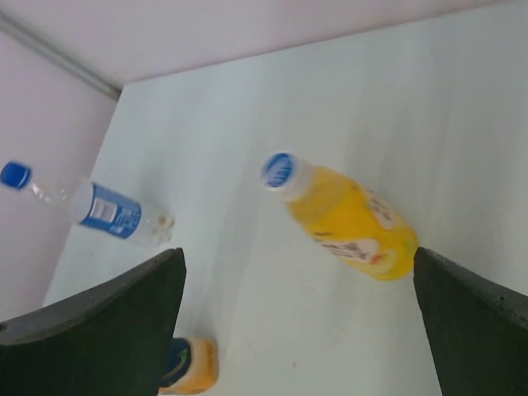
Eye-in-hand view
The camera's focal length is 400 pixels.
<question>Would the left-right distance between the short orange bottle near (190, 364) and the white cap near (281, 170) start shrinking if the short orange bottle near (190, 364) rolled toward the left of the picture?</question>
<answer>no</answer>
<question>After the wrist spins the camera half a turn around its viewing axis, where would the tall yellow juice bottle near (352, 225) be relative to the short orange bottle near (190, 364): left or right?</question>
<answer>left</answer>
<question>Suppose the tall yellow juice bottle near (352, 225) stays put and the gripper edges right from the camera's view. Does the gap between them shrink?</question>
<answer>yes</answer>
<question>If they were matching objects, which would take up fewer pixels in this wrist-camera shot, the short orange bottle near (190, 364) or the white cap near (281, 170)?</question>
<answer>the short orange bottle</answer>
